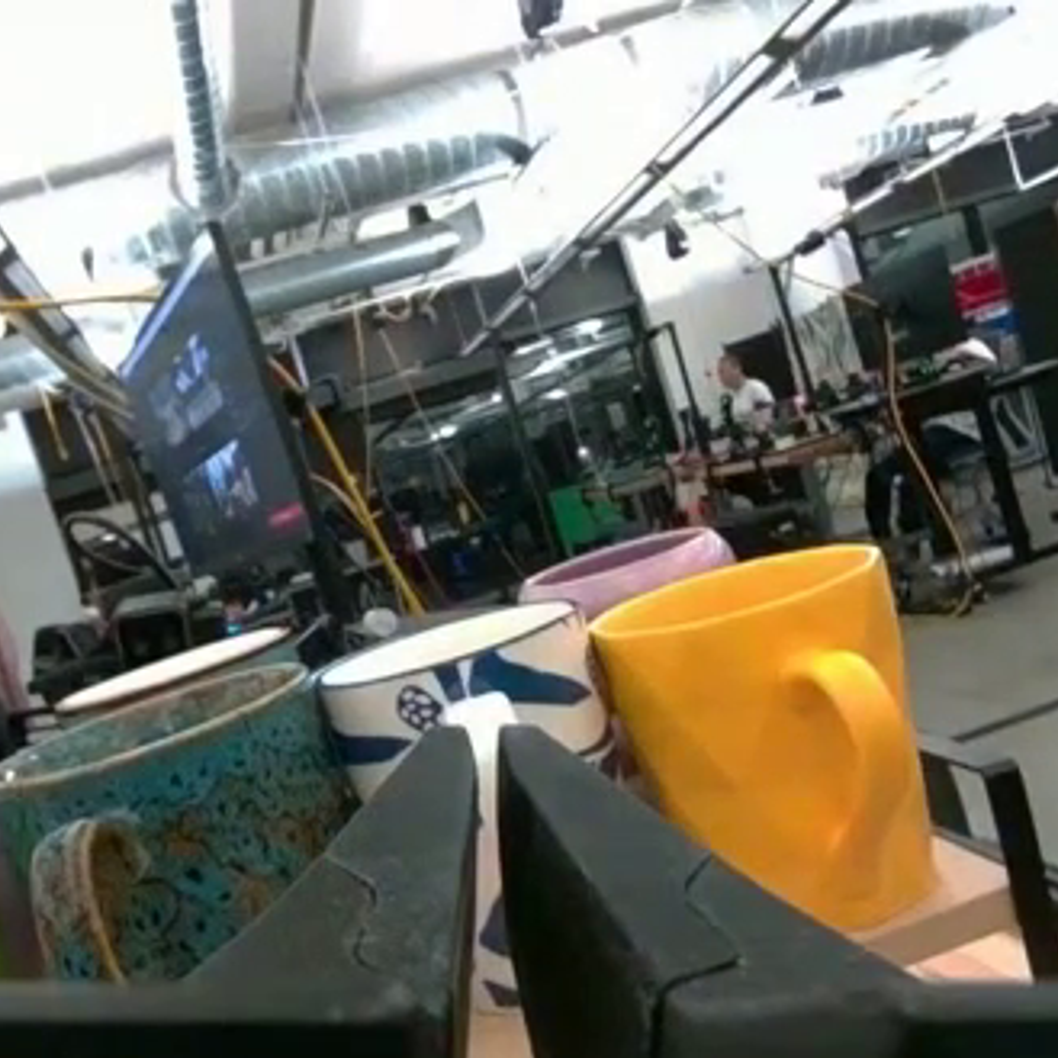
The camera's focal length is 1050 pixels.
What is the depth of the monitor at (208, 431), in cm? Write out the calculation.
True size ~ 37.5 cm
Edges: (164, 296), (252, 565)
Size in the image = sqrt((252 - 164)**2 + (565 - 296)**2) = 283 px
Depth = focal length * true size / size in the image = 1050 * 37.5 / 283 = 139.1 cm
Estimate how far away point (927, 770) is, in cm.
33.7
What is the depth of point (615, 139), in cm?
531.0
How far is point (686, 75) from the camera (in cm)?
509.4
